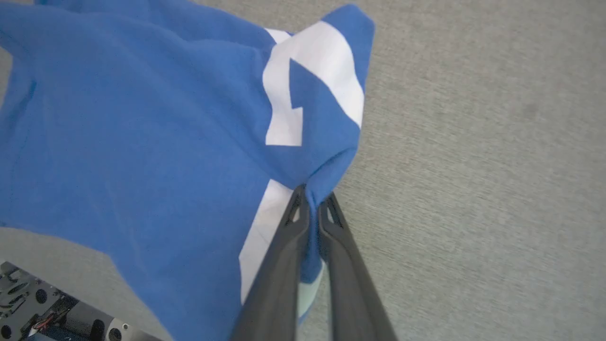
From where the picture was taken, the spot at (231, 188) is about 13.7 cm away.
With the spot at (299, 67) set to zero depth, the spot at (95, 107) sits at 2.4 cm.
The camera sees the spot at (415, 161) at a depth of 13.8 cm.
